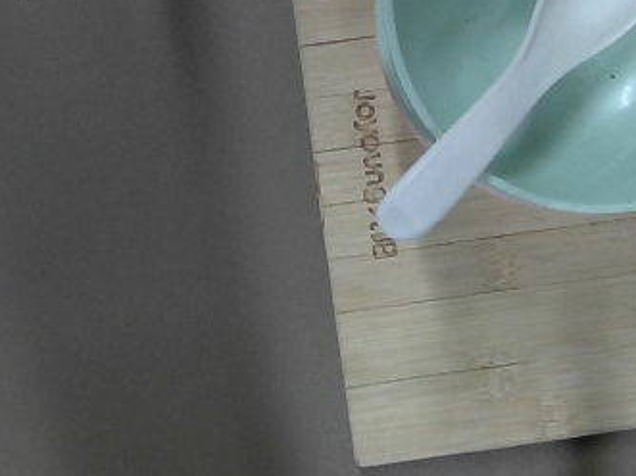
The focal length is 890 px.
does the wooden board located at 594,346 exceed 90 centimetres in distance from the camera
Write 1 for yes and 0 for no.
0
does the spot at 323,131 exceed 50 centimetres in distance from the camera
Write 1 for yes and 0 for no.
0
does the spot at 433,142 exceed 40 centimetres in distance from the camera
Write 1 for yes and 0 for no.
0
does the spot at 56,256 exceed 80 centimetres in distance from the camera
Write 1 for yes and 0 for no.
0
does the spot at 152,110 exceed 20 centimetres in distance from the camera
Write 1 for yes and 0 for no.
1
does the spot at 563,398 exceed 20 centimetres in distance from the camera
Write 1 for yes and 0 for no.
1
